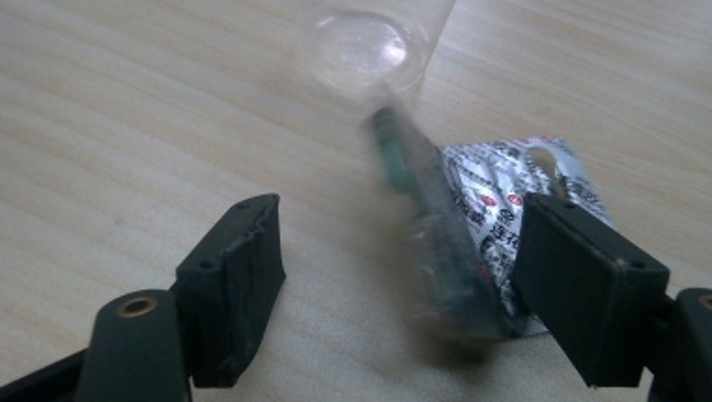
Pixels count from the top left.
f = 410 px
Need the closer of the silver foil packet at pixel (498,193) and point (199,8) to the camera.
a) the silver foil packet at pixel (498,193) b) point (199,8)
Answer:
a) the silver foil packet at pixel (498,193)
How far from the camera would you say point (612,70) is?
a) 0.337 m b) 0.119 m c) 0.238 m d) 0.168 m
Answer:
d) 0.168 m
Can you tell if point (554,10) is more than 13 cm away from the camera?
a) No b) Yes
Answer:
b) Yes
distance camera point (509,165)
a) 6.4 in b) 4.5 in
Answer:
b) 4.5 in
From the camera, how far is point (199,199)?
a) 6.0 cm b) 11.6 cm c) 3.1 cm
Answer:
b) 11.6 cm
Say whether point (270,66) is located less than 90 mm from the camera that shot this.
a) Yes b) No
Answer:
b) No
